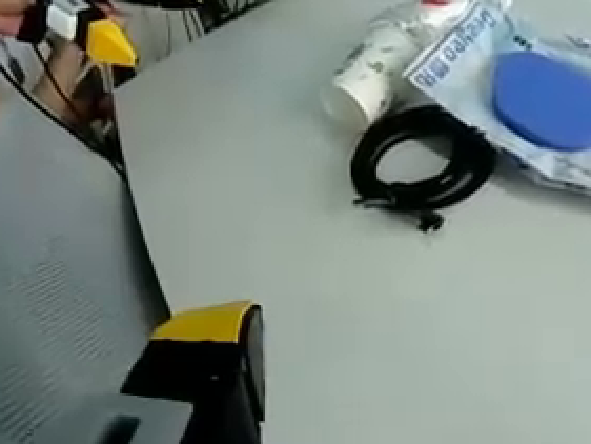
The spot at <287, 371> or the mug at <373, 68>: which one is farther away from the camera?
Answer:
mug at <373, 68>
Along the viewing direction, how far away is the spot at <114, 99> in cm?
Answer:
66.4
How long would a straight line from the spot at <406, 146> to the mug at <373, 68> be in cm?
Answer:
7.1
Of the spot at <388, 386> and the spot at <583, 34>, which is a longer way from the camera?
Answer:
spot at <583, 34>
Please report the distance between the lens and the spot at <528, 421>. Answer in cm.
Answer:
18.4
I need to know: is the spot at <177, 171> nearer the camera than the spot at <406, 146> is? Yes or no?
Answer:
No
